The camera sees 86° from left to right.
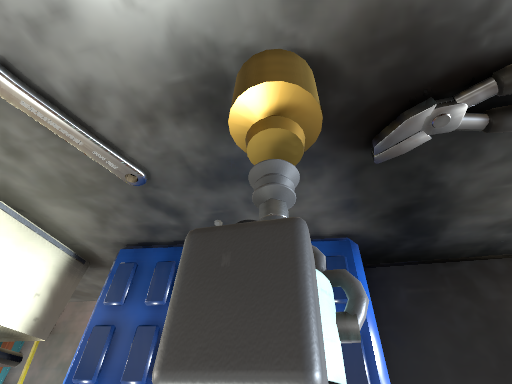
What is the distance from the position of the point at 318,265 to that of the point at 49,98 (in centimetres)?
22.6

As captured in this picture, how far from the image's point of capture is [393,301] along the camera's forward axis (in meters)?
0.326

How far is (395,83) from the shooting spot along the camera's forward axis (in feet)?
0.607

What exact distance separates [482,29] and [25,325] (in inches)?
18.88

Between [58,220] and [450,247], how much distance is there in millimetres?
466

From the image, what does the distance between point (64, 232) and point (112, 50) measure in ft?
0.861

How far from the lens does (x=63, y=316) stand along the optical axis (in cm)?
219.9

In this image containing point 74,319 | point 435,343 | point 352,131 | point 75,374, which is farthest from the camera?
point 74,319

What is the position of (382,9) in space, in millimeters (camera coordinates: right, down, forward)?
(70, -102, 154)

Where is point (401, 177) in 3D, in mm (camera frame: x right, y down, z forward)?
(131, -13, 250)

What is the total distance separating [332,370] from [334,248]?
249 millimetres

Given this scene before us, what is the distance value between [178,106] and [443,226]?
29.7 centimetres

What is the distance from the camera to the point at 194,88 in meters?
0.194

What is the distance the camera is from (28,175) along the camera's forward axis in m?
0.268

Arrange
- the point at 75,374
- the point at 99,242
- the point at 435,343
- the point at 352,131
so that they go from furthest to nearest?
1. the point at 99,242
2. the point at 435,343
3. the point at 75,374
4. the point at 352,131

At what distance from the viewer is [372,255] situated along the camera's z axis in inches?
13.94

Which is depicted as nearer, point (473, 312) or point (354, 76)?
point (354, 76)

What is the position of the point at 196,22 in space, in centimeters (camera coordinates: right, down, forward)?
(-3.5, -10.0, 16.3)

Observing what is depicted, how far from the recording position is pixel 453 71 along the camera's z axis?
0.178 metres

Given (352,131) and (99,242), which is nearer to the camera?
(352,131)

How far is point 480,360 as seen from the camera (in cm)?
27.2

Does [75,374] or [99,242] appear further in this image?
[99,242]

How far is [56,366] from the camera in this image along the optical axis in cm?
194.1
